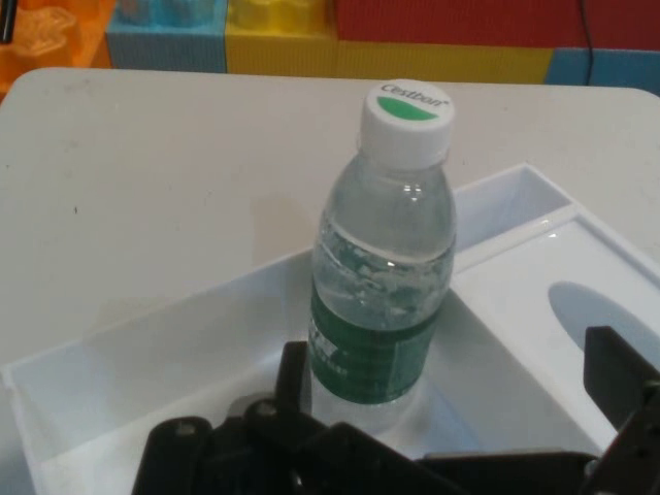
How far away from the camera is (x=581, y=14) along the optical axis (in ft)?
2.728

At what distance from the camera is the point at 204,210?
446 mm

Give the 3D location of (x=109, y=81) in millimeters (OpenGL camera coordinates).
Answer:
(-194, 144, -550)

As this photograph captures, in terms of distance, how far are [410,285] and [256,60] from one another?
66.0 centimetres

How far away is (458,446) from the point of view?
1.077 ft

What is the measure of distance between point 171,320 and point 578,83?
2.616 ft

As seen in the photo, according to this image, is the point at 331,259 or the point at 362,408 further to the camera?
the point at 362,408

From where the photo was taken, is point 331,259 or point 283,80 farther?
point 283,80

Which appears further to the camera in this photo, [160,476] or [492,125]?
[492,125]

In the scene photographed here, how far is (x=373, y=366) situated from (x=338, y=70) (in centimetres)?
65.2

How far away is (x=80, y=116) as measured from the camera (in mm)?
513

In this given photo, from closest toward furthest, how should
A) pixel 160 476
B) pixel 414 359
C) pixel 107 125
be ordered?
pixel 160 476 → pixel 414 359 → pixel 107 125

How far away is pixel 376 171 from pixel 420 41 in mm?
670

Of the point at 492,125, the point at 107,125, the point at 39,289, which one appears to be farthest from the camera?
the point at 492,125

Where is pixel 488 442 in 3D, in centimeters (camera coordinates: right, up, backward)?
(8.0, -10.1, -32.1)

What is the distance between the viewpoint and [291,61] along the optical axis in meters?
0.844

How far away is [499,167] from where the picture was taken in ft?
1.671

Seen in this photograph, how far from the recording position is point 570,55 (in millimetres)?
872

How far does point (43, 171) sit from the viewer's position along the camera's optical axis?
0.463 meters

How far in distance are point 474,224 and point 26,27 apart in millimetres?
601

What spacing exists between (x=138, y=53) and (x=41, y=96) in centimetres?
31.7

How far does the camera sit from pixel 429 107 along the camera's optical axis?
21.4 cm

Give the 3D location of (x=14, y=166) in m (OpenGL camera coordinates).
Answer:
(-0.233, 0.059, -0.464)
